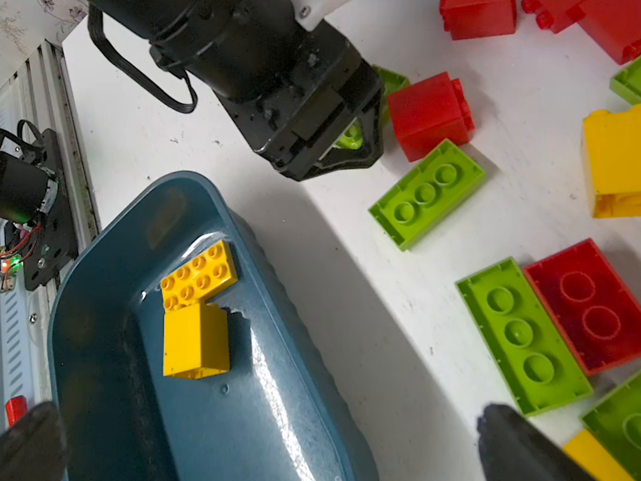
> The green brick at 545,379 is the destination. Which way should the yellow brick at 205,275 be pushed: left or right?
right
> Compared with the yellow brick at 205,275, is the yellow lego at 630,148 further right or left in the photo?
right
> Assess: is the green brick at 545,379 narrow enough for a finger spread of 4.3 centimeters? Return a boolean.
True
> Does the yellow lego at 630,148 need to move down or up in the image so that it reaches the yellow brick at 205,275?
down
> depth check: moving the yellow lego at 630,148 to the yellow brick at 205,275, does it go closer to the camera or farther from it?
farther
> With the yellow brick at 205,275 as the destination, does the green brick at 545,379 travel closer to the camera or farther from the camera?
farther
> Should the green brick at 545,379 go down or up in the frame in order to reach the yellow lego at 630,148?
up
